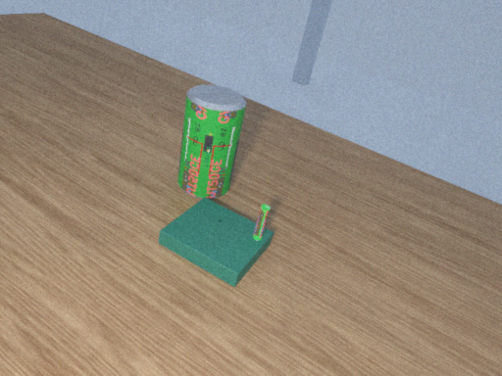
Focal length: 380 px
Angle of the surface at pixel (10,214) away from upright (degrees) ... 90 deg
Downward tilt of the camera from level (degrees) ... 33 deg
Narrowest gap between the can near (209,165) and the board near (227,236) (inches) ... 0.6 inches
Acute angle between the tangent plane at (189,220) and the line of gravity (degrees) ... 90 deg
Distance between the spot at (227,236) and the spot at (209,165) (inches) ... 3.5 inches
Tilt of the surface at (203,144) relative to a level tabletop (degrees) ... 90 deg
